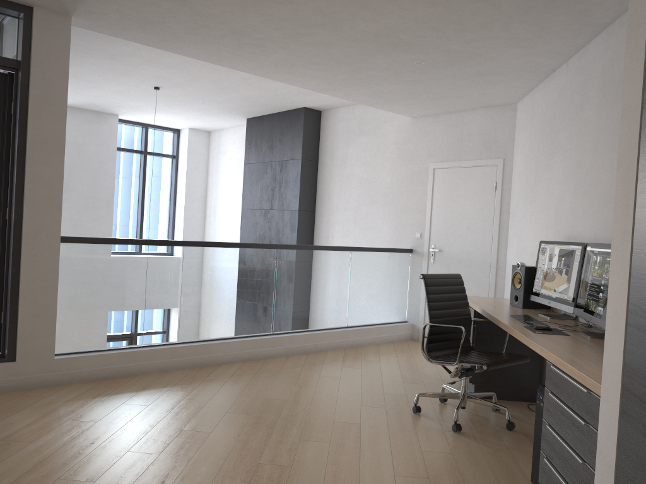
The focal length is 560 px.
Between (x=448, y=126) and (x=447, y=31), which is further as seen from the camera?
(x=448, y=126)

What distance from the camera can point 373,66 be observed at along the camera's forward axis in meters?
4.83

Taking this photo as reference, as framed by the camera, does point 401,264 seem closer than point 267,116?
Yes

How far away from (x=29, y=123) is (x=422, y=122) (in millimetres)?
4355

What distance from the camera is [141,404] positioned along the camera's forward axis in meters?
3.82

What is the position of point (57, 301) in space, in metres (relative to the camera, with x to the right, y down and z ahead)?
(-1.95, 0.44, 4.10)

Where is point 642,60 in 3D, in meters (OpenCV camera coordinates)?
(1.09, -0.62, 1.90)

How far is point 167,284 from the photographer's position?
476cm

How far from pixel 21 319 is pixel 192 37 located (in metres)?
2.45

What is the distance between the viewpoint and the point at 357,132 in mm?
7596

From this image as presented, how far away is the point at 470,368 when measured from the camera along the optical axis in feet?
12.9

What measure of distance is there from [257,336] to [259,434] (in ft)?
6.63

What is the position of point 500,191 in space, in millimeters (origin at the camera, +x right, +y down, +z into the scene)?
(1876, -530, 5910)

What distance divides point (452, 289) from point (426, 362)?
1687 millimetres

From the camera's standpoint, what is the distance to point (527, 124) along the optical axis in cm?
540

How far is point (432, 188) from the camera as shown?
6.59m

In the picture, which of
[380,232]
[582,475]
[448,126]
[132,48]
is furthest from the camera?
[380,232]

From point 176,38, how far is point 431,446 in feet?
11.6

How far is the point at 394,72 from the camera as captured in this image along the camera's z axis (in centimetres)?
498

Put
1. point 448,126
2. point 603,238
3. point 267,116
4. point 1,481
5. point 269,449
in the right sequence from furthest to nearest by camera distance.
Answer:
point 267,116 → point 448,126 → point 603,238 → point 269,449 → point 1,481

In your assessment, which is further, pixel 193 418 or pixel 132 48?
pixel 132 48

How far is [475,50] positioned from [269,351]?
322 centimetres

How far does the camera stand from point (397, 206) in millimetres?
7006
